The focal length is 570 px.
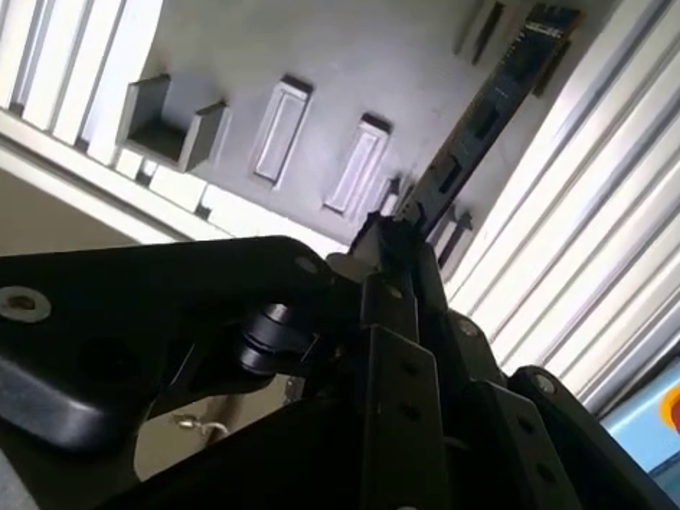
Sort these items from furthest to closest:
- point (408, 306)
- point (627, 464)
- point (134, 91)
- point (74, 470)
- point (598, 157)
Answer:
point (598, 157) > point (134, 91) > point (408, 306) > point (627, 464) > point (74, 470)

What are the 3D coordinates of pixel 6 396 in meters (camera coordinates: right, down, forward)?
(-0.038, 0.016, 0.067)

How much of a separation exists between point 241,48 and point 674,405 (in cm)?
32.5

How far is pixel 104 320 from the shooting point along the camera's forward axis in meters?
0.08

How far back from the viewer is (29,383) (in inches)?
2.58

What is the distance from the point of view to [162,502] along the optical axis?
6.2 centimetres

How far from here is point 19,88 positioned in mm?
344

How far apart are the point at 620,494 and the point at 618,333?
29.7cm

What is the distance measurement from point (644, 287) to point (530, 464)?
1.005 ft

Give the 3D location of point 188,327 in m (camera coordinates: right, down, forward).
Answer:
(-0.023, 0.011, 0.089)

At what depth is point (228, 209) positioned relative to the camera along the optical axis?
356mm

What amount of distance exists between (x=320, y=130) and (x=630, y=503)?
0.27m

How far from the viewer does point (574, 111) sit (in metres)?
0.31

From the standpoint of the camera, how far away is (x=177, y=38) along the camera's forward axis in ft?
1.03

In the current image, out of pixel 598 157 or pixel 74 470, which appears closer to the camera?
pixel 74 470

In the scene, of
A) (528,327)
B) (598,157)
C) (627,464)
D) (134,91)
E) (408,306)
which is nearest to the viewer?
(627,464)

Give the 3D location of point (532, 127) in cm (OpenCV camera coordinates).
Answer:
(10.4, -6.9, 30.5)

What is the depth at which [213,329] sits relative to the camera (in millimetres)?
96

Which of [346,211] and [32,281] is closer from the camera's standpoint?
[32,281]

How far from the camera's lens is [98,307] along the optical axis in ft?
0.26

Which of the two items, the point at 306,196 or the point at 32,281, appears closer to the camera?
the point at 32,281
